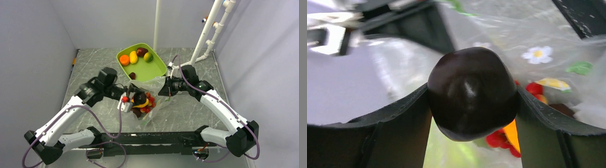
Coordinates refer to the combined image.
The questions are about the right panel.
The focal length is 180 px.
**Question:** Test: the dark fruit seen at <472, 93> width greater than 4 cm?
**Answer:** yes

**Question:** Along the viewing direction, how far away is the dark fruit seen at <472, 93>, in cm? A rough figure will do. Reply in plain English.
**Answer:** The distance between the camera and the dark fruit seen at <472, 93> comes out to 11 cm.

